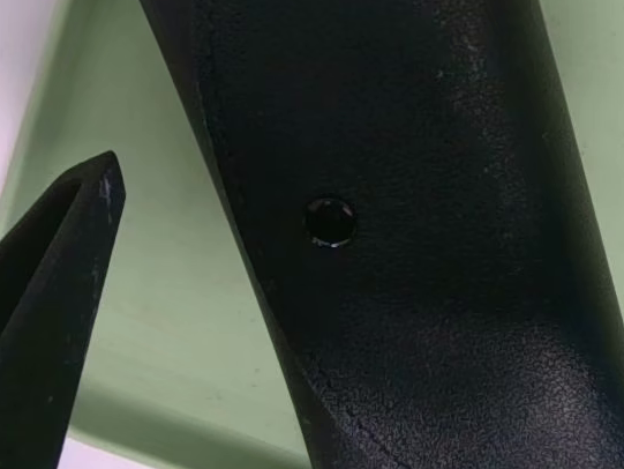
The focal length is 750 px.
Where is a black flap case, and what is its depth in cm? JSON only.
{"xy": [385, 169], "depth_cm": 13.0}
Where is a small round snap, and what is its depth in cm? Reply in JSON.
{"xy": [329, 221], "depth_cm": 13.3}
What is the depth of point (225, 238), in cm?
17.5
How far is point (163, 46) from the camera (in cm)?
13.8
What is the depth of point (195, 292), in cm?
17.8
